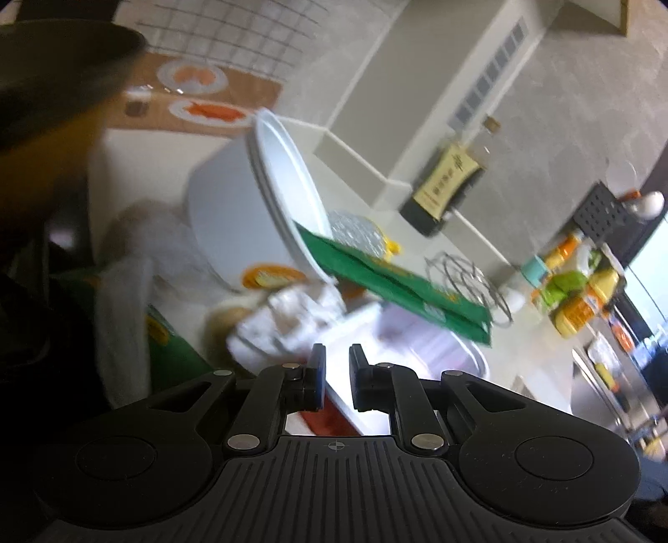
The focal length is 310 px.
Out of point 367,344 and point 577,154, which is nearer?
point 367,344

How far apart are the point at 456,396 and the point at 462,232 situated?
2.006ft

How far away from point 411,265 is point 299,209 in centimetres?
23.1

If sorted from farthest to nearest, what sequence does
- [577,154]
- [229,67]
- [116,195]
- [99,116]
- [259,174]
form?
[577,154]
[229,67]
[116,195]
[259,174]
[99,116]

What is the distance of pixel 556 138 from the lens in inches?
18.31

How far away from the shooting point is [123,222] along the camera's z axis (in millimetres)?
180

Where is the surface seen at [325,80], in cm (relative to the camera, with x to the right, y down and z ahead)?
(-1.9, -36.4, 50.6)

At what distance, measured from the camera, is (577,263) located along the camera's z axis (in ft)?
1.912

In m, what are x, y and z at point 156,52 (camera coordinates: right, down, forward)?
(-0.245, -0.306, 0.294)

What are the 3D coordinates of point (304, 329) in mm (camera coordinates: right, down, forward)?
(-18, 31, 178)

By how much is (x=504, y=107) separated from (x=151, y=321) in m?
0.704

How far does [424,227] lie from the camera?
0.575 meters

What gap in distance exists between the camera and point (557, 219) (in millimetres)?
502

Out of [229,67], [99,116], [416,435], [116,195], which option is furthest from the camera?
[229,67]

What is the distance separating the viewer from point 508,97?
51.2 cm

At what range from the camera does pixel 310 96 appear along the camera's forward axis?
0.520 m

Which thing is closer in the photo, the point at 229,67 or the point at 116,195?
the point at 116,195

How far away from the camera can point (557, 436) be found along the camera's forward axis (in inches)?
2.03

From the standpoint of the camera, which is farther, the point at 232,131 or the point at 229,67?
the point at 232,131

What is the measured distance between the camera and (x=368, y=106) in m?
0.536

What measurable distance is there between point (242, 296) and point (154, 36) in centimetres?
37.7

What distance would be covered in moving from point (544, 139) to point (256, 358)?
649 millimetres

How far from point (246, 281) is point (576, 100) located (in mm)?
681
